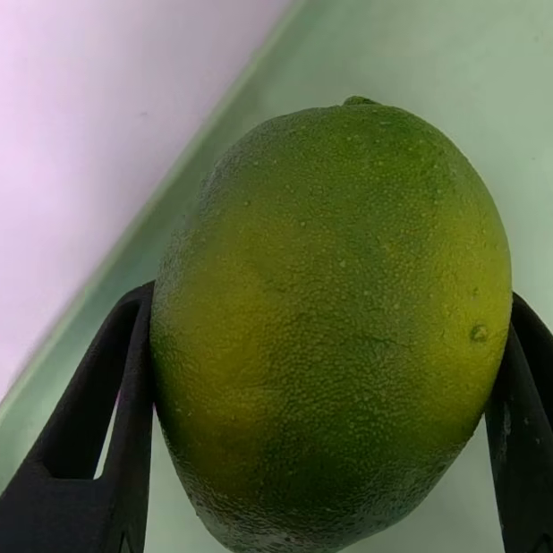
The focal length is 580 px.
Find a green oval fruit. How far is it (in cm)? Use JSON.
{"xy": [334, 285], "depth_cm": 8.5}
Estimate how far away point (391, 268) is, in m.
0.085
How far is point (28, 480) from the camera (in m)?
0.081
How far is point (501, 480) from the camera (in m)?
0.102
